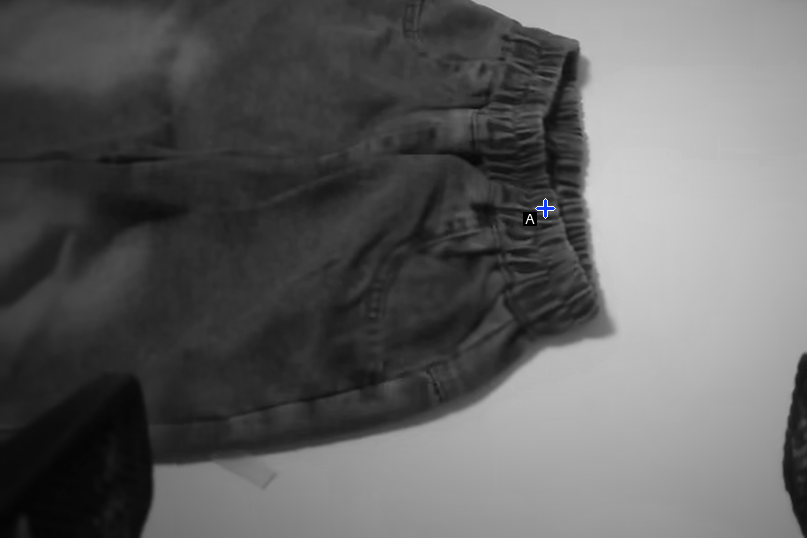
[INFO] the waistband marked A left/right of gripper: right
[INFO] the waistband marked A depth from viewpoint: 18.7 inches
